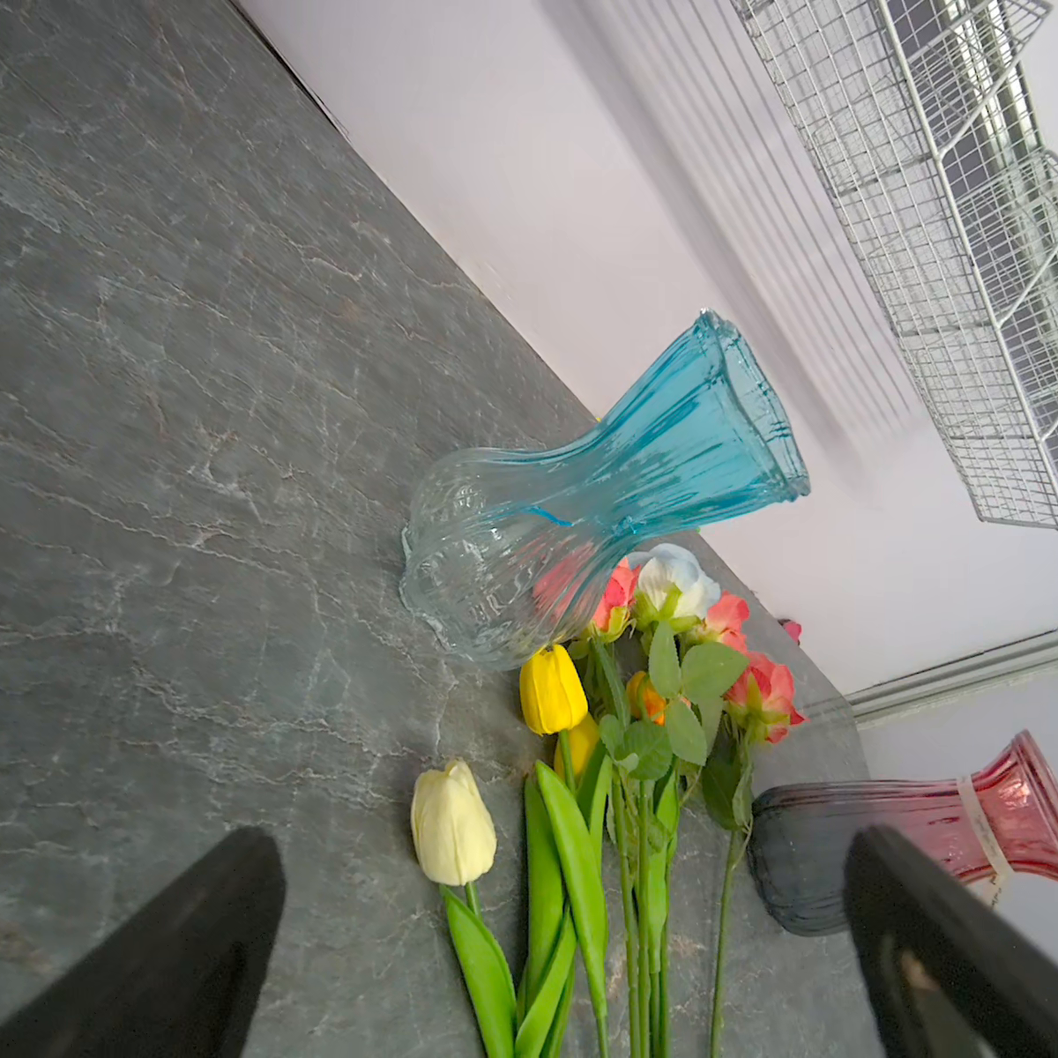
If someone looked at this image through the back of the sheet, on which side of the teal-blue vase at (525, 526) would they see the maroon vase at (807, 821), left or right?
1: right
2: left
2
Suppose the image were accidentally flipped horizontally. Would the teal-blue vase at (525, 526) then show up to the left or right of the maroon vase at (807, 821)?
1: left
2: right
2
